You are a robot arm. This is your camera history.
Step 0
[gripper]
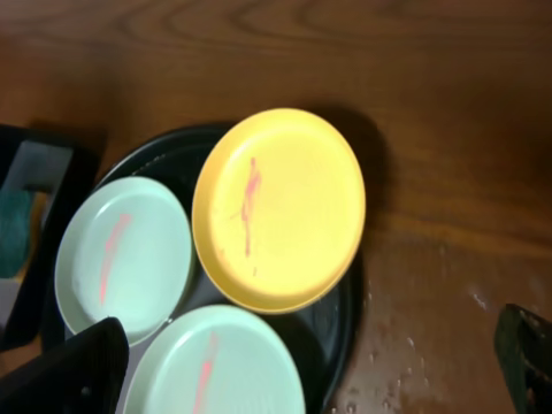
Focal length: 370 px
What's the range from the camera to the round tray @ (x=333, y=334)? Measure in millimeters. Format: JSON {"value_mm": 327}
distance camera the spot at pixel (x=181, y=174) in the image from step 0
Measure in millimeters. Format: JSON {"value_mm": 440}
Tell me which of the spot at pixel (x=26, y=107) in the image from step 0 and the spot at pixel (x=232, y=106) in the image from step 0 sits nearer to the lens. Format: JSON {"value": "spot at pixel (x=232, y=106) in the image from step 0"}
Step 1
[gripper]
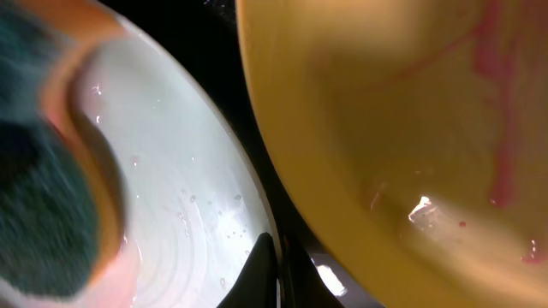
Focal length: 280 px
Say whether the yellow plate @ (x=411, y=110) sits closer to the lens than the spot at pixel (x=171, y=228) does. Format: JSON {"value": true}
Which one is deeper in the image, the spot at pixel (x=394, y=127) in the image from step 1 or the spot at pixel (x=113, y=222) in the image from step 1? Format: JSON {"value": "spot at pixel (x=113, y=222) in the image from step 1"}
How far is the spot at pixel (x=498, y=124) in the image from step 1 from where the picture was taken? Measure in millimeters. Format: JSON {"value_mm": 74}
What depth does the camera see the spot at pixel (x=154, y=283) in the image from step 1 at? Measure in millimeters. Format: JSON {"value_mm": 119}
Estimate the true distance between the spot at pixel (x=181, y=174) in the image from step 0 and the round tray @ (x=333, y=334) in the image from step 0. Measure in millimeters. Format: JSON {"value_mm": 247}
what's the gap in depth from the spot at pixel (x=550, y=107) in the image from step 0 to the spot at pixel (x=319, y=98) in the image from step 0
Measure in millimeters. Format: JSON {"value_mm": 93}
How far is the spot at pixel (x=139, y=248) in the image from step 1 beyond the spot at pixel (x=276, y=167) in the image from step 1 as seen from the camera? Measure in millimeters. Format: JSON {"value_mm": 26}
